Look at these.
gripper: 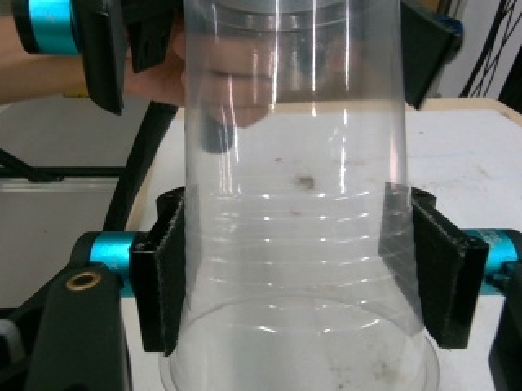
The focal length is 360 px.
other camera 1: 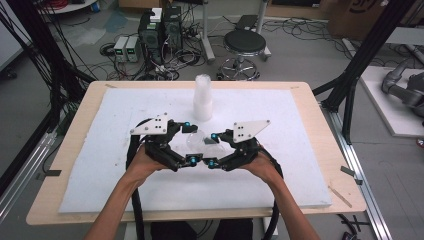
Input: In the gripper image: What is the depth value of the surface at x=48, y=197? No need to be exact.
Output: approx. 134cm
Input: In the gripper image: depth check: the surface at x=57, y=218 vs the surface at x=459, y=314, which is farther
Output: the surface at x=57, y=218
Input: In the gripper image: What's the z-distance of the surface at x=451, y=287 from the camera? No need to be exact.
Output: approx. 8cm
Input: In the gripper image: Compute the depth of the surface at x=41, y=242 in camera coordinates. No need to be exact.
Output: approx. 116cm
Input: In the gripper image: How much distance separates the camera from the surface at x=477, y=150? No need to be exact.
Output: approx. 45cm
